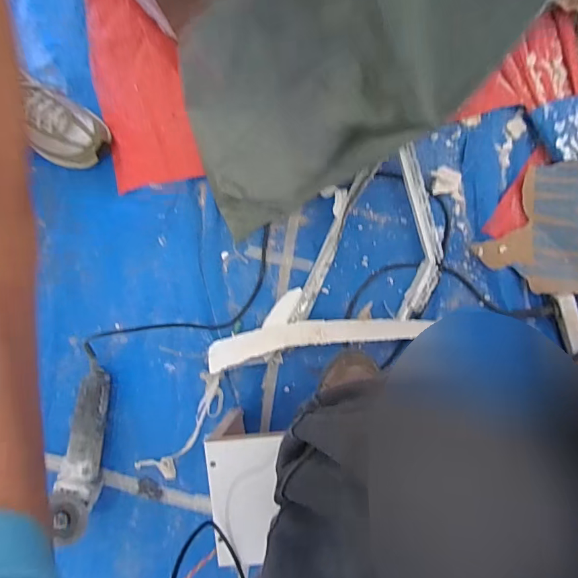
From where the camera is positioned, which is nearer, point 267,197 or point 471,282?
point 267,197

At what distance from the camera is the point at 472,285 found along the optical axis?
0.750m

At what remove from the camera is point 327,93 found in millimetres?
488

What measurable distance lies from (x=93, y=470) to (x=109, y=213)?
17.90 inches

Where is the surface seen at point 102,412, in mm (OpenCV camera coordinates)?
(-333, 219, 767)

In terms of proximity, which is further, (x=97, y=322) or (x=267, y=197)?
(x=97, y=322)

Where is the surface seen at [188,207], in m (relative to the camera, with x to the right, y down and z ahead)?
(-0.179, -0.144, 0.769)

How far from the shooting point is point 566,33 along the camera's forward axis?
0.709 meters

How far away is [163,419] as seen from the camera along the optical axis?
80.0 centimetres

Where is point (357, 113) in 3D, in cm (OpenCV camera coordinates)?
(7.6, -19.4, 48.9)

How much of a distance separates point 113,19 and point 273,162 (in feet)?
1.398

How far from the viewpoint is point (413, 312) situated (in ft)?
2.428

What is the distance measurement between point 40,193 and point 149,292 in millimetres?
277

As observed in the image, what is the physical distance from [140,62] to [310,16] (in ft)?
1.551

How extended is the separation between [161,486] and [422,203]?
2.211 ft

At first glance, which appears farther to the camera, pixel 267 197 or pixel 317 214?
pixel 317 214

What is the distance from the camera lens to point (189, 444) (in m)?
0.776

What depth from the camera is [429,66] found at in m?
0.388

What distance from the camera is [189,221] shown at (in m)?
0.772

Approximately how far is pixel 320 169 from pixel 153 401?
51.7cm

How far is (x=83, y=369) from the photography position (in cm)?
80.7
